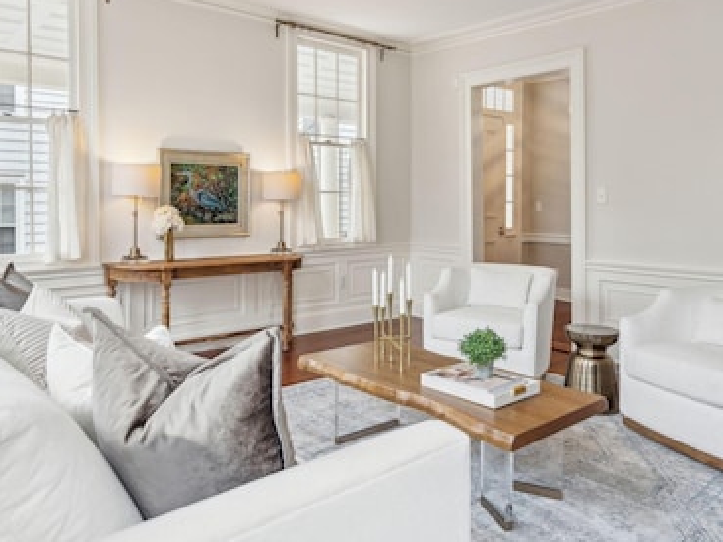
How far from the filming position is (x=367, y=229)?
18.3ft

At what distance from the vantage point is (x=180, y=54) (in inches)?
175

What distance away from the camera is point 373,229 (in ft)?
18.4

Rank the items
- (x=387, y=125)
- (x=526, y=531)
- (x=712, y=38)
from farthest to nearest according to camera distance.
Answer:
(x=387, y=125)
(x=712, y=38)
(x=526, y=531)

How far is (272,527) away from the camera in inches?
34.9

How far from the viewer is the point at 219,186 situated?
4.69 metres

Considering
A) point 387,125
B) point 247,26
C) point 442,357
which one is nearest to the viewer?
point 442,357

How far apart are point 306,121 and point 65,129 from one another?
1.99 m

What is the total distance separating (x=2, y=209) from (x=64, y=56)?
3.48ft

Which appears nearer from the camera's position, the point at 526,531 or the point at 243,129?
the point at 526,531

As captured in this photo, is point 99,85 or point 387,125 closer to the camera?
point 99,85

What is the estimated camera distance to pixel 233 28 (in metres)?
4.69

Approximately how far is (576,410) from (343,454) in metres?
1.48

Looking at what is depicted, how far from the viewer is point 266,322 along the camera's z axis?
5.12m

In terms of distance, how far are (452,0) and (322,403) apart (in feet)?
10.2

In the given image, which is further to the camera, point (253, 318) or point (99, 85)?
point (253, 318)

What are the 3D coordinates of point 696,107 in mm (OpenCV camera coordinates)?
(2219, -1086, 3953)

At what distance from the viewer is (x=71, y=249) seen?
397 centimetres

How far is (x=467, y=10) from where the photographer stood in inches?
188

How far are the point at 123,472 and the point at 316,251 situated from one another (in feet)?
14.1

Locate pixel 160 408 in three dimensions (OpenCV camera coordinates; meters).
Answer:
(-0.36, 0.24, 1.13)

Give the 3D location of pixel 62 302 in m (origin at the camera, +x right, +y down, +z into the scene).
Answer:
(-1.09, 0.11, 2.30)

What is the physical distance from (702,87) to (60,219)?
13.9 ft
